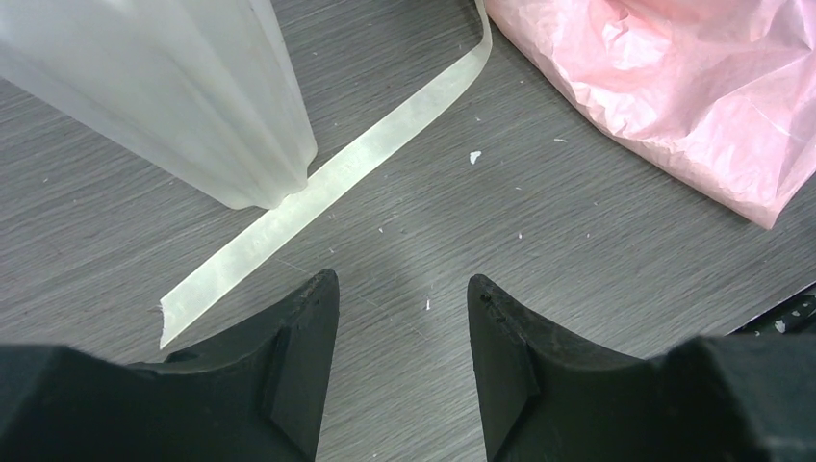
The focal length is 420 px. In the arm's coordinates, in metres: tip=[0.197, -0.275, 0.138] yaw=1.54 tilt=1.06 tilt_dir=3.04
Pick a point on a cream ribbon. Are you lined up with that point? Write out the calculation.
Cream ribbon: at (242, 255)
Going straight down, the gripper lands at: (379, 296)
Error right in the picture ≈ -0.088 m
Error up in the picture ≈ 0.024 m
Picture right, in the arm's axes = (cos(yaw), sin(yaw)) = (cos(1.54), sin(1.54)) = (0.031, 1.000)
Picture up, in the arm's axes = (-sin(yaw), cos(yaw)) = (-1.000, 0.031)
Move = error right × picture right + error up × picture up = -0.088 × (0.031, 1.000) + 0.024 × (-1.000, 0.031) = (-0.027, -0.087) m
Target = tip + move = (0.197, -0.275) + (-0.027, -0.087) = (0.170, -0.362) m
Length of the move = √((-0.027)² + (-0.087)²) = 0.091 m
Lined up (within 0.02 m)? 0.091 ≥ 0.02, so no
